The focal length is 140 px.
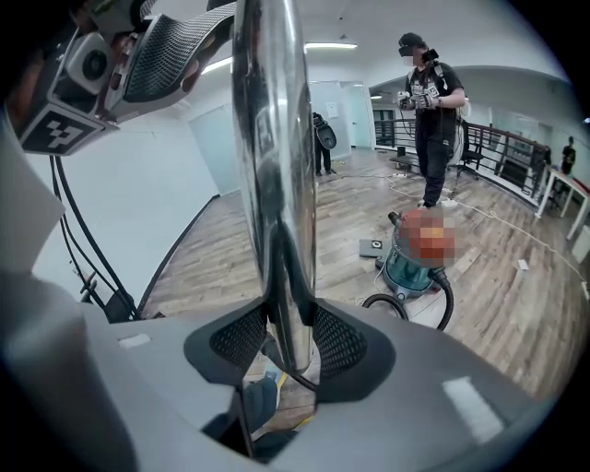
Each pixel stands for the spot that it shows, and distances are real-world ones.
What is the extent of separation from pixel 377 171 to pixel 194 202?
3.961 metres

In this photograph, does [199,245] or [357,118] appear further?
[357,118]

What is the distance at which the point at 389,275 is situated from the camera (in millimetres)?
716

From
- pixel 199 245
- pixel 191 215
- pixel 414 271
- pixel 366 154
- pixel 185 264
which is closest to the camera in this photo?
pixel 414 271

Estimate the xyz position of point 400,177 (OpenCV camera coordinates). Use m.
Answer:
(1.778, -0.912, 1.906)

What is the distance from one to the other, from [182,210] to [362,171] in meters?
3.711

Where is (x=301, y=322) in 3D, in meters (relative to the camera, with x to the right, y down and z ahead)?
(0.006, 0.065, 0.091)

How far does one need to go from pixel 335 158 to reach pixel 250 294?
171.85 inches

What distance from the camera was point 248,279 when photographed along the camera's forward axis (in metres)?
1.118

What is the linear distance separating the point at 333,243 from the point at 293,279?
1.168m

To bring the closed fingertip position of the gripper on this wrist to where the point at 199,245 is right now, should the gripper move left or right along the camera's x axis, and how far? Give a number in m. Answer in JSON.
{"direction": "left", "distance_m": 1.365}

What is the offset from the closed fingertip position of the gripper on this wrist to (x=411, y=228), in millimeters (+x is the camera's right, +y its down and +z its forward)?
(549, -72, 424)

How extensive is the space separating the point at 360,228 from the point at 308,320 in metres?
1.322

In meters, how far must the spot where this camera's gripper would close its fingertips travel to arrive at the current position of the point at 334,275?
0.926

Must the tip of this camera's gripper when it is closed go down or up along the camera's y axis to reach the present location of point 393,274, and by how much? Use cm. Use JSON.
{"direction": "down", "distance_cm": 18.7}

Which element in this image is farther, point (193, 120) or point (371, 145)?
point (371, 145)

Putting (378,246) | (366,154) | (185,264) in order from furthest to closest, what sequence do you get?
(366,154), (185,264), (378,246)

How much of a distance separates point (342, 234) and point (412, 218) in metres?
0.713

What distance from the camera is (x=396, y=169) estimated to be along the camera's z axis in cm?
221.3

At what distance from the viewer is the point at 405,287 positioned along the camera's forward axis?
616 mm

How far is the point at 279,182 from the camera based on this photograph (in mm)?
67

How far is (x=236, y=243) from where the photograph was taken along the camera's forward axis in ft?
5.264

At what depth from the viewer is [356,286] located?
833mm

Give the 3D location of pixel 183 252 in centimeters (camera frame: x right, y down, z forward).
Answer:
(-166.2, 30.1, 181.0)

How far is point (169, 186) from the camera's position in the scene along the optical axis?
208.9cm

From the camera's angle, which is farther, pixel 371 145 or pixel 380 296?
pixel 371 145

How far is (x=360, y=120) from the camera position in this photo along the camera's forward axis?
375.0 cm
